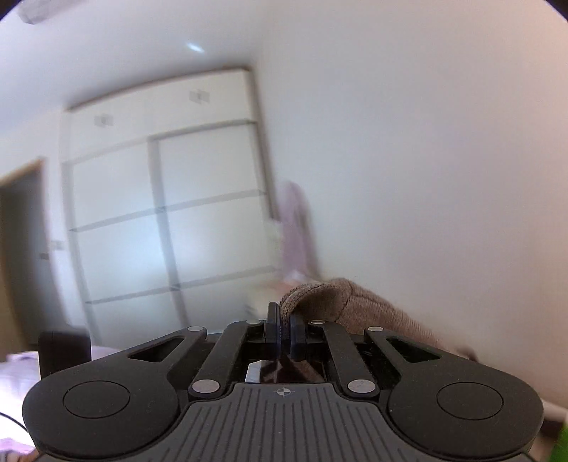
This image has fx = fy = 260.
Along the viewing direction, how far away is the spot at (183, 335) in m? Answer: 0.08 m
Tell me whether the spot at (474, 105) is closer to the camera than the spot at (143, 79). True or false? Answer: True
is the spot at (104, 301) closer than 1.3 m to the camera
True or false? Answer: False
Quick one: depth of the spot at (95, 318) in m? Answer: 1.74 m
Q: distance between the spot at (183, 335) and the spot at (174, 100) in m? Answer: 2.17 m
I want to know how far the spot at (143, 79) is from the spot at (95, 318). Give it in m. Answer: 2.02 m
